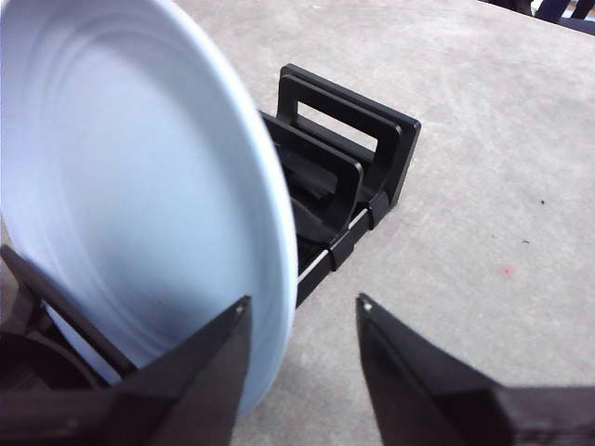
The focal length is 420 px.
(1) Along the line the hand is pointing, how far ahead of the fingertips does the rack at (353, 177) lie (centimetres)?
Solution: 14.1 cm from the fingertips.
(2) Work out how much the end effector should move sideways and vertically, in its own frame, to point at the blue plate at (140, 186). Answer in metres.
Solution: It's 0.068 m left and 0.025 m up in the gripper's frame.
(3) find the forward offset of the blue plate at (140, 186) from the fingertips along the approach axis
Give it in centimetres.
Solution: About 5.5 cm along the axis.
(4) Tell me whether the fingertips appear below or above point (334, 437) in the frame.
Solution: The fingertips appear above point (334, 437) in the frame.
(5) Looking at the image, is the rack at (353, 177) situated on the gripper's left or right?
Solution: Going by the photo, right.
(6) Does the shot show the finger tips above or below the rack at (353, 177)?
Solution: The finger tips appear below the rack at (353, 177) in the shot.
